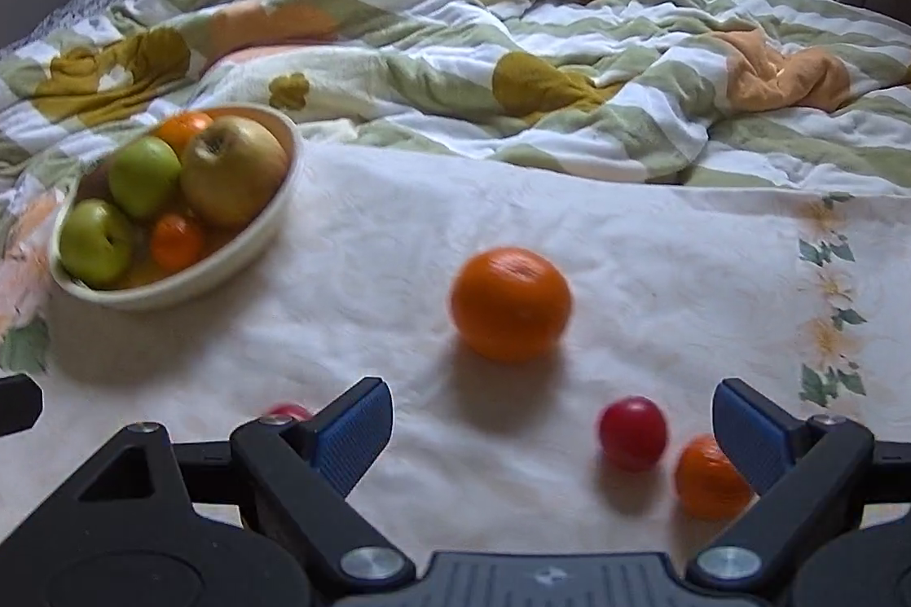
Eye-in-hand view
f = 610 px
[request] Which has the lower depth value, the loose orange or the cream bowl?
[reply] The closer one is the loose orange.
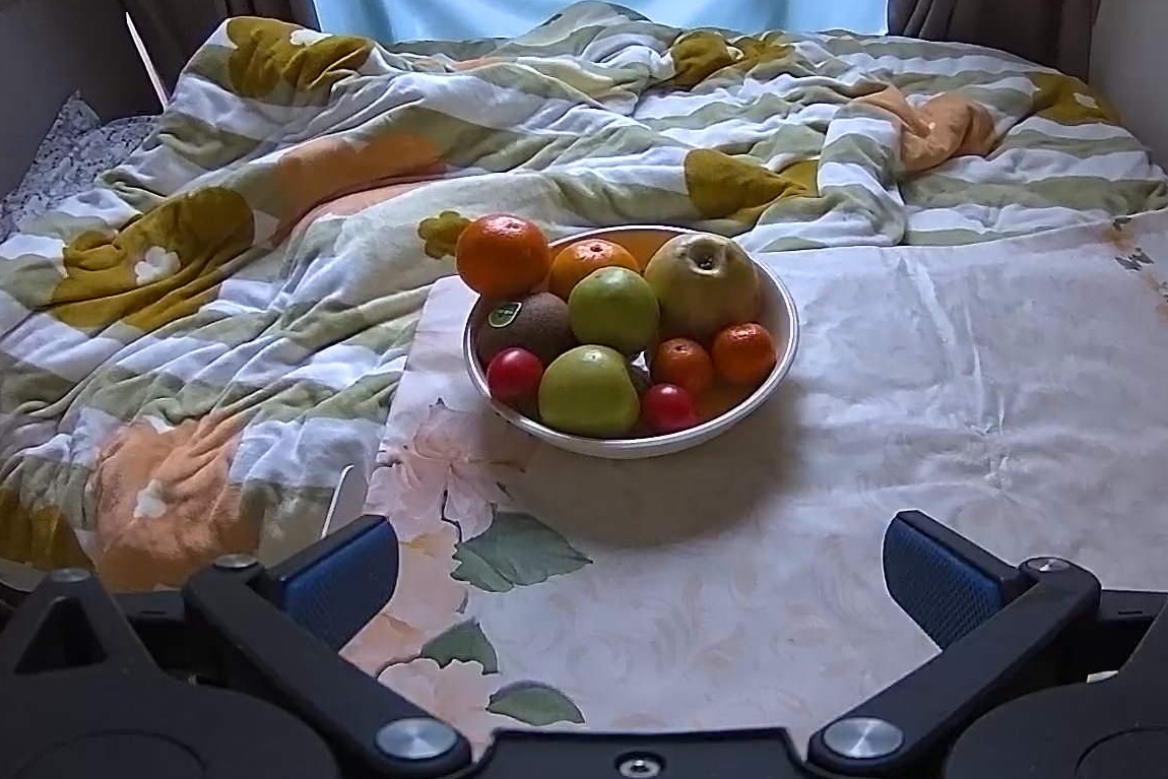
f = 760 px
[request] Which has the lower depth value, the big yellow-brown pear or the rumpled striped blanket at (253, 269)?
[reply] The closer one is the big yellow-brown pear.
